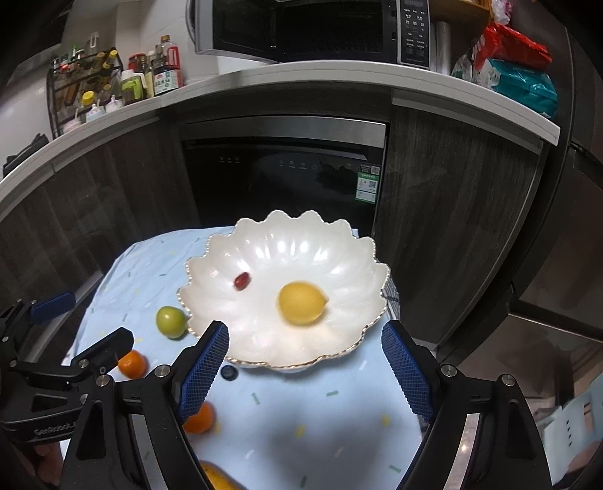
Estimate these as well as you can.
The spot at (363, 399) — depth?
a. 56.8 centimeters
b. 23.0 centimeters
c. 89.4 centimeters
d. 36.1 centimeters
b
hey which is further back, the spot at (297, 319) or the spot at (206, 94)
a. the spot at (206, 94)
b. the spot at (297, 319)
a
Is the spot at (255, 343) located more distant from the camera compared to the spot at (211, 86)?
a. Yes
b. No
b
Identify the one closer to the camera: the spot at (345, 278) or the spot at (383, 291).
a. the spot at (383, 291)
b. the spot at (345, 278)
a
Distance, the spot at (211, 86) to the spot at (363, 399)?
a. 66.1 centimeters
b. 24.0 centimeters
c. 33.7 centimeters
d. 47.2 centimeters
a
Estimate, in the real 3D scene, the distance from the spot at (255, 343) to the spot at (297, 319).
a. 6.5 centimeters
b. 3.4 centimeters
a
